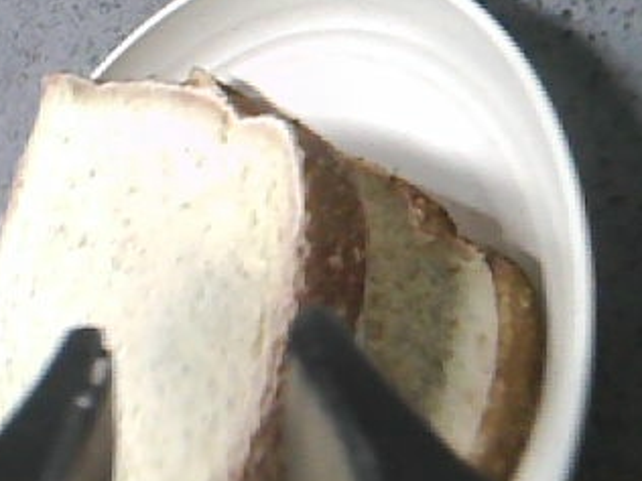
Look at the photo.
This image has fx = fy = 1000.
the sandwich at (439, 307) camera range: 208mm.
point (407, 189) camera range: 222mm.
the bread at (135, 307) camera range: 214mm.
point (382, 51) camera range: 251mm.
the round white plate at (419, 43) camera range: 240mm.
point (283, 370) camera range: 177mm.
